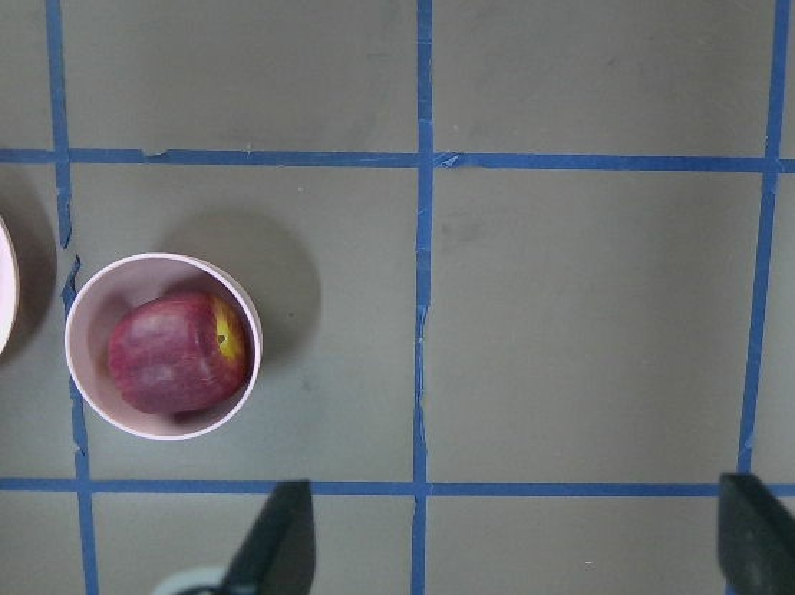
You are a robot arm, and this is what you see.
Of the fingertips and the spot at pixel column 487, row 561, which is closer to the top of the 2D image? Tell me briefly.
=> The fingertips are closer to the top edge than the spot at pixel column 487, row 561.
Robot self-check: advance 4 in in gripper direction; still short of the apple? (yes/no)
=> Yes.
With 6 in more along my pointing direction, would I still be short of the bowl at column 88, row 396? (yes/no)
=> Yes.
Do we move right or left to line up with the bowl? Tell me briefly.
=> Left, judging by the image.
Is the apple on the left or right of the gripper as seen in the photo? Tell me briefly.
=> left
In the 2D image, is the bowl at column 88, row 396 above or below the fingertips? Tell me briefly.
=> The bowl at column 88, row 396 appears above the fingertips in the 2D image.
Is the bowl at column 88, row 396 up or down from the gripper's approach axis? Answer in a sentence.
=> Move down.
